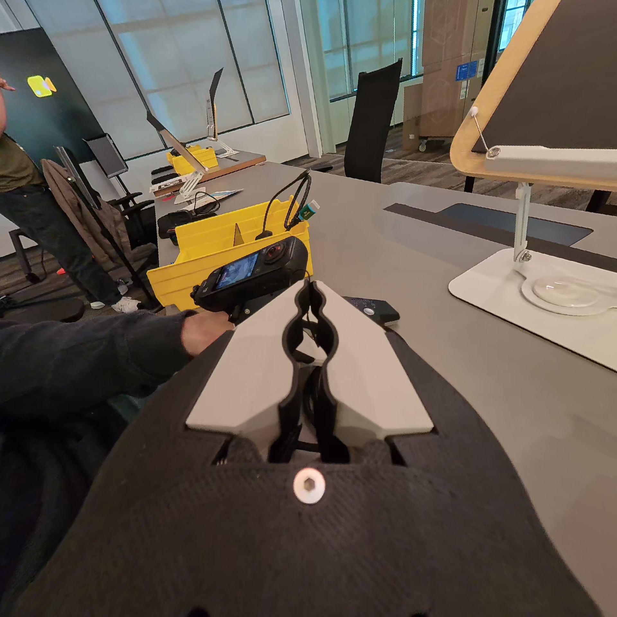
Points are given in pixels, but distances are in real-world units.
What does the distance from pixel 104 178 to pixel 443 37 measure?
4590 millimetres

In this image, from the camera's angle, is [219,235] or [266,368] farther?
[219,235]

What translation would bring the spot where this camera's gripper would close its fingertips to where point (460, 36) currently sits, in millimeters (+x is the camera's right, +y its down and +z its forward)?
(1555, -2780, 2504)

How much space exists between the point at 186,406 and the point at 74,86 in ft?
12.782

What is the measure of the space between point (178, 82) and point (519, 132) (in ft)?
17.526

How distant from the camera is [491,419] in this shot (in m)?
0.243

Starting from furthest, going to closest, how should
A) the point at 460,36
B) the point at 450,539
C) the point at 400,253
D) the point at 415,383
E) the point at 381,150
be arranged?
the point at 460,36 → the point at 381,150 → the point at 400,253 → the point at 415,383 → the point at 450,539

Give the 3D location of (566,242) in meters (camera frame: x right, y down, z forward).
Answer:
(0.417, -0.106, 0.419)

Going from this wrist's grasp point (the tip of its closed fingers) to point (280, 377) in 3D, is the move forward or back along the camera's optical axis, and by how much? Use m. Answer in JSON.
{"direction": "back", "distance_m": 0.076}

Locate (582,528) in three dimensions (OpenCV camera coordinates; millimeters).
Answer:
(189, 151, 178)

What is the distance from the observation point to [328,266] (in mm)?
517

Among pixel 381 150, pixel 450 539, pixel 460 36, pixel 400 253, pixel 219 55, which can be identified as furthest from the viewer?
pixel 219 55

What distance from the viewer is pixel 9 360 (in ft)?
0.866

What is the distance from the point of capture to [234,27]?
3.878m

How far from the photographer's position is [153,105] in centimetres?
391.6

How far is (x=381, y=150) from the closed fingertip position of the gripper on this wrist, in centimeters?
119.5

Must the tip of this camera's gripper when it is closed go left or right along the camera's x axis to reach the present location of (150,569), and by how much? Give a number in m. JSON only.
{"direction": "left", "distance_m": 0.025}

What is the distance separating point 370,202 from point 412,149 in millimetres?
3966

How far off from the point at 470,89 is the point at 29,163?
406.0 centimetres

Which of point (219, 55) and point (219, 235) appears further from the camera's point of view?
point (219, 55)

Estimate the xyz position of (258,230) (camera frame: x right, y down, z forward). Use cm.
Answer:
(-11.9, -18.6, 61.5)

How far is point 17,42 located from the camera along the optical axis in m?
2.208

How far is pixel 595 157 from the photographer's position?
21.5 cm

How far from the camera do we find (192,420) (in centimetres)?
6.5

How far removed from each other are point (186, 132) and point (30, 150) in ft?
7.515

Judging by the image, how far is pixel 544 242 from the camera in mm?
430
